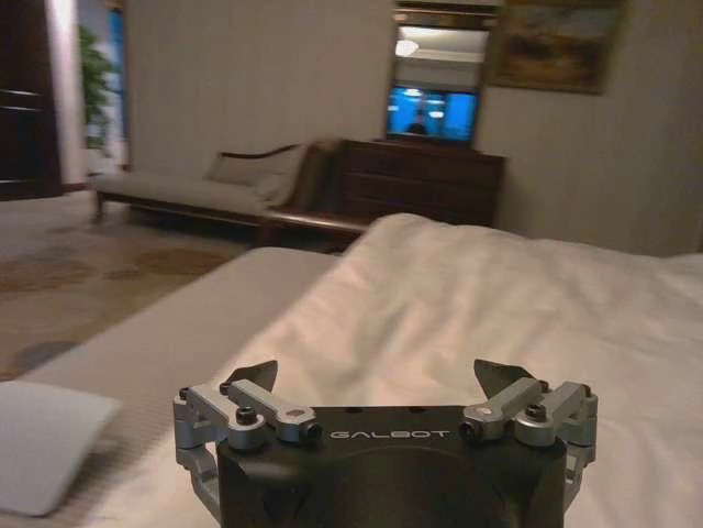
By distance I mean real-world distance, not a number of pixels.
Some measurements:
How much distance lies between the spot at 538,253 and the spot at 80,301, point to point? Best guess: 6.5 feet.
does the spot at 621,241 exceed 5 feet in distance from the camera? yes
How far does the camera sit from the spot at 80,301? Somewhere near 6.6 feet.
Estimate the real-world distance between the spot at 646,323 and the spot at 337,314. 2.0 feet or so.
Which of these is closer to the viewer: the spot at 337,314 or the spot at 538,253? The spot at 337,314 sits closer.
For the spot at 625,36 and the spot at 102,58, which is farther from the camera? Farther: the spot at 102,58
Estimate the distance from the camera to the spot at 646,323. 2.7 feet.
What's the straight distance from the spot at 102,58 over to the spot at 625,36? My estimate is 16.1 feet.
